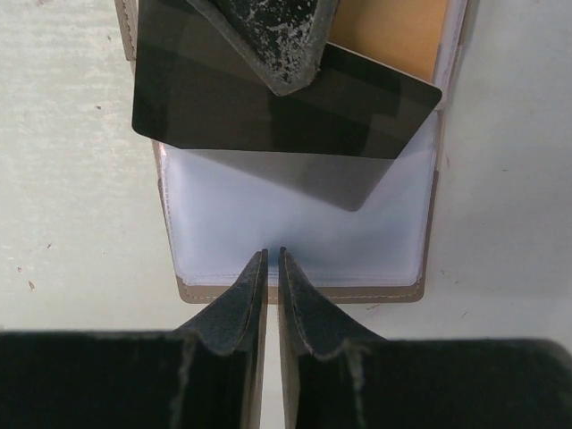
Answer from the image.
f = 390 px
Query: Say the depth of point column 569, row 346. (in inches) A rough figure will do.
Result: 7 in.
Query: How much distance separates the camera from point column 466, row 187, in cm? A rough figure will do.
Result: 15 cm.
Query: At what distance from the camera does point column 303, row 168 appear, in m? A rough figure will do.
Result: 0.14 m.
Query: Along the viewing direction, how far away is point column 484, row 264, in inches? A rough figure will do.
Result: 6 in.
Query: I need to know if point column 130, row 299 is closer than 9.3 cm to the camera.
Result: No.
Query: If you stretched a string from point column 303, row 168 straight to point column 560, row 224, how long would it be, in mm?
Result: 106 mm.
